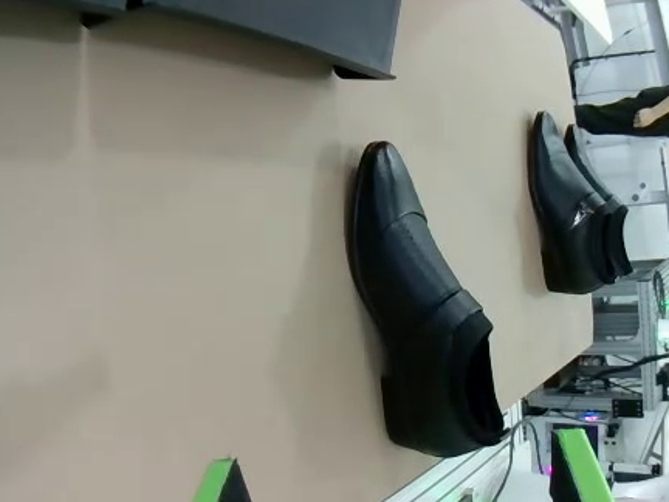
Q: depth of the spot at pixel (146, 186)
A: That's 32.4 centimeters.
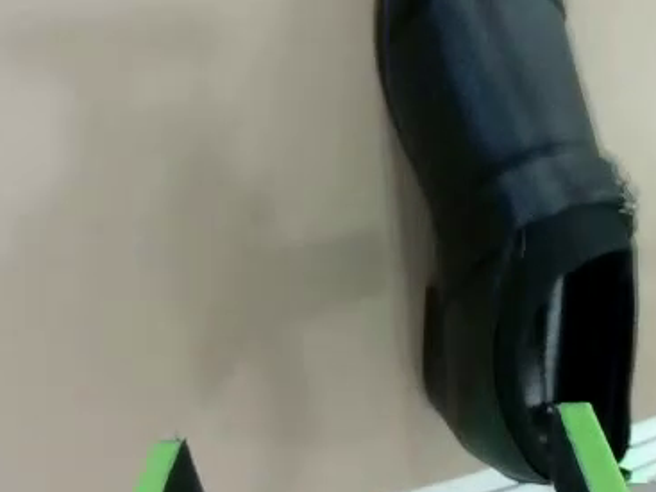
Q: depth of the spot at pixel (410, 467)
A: That's 31.3 centimeters.
